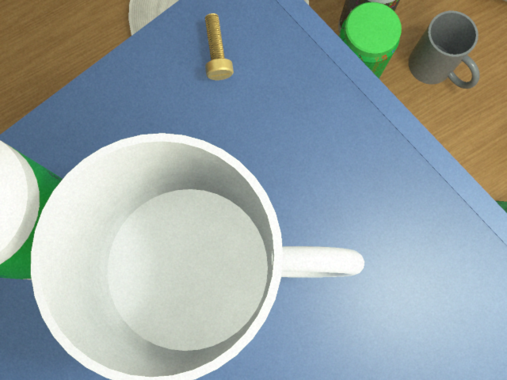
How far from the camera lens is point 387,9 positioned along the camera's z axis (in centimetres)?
65.1

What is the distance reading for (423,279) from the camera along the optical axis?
10.95 inches

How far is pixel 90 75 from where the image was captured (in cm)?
30.1

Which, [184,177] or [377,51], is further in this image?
[377,51]

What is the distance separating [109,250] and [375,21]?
1.625ft

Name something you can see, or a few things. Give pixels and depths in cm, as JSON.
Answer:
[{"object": "mug", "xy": [449, 39], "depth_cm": 76.4}]

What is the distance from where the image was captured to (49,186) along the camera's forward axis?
231mm

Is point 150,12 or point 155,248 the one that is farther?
point 150,12

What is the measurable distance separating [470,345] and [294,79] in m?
0.17

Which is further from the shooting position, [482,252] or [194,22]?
[194,22]

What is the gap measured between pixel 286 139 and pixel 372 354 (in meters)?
0.12

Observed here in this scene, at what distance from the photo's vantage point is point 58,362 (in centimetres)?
27.0

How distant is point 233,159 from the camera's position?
0.638 feet

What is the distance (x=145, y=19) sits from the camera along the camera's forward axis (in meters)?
0.79

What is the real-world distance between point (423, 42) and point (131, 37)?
524 millimetres

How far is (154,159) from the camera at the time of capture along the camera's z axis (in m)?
0.22

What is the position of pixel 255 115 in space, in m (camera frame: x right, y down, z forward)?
(0.001, -0.042, 0.296)

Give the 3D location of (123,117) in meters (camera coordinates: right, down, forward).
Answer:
(-0.073, -0.041, 0.296)
